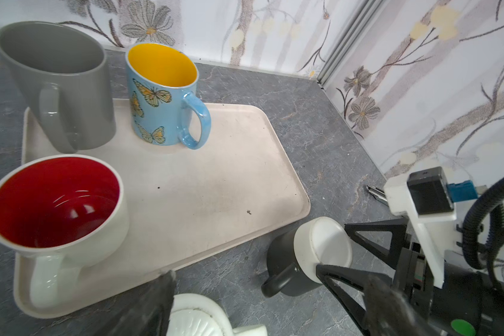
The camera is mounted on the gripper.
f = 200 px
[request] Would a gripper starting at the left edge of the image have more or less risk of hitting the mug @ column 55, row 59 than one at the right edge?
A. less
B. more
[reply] B. more
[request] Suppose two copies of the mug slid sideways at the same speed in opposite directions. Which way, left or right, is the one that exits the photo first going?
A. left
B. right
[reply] A. left
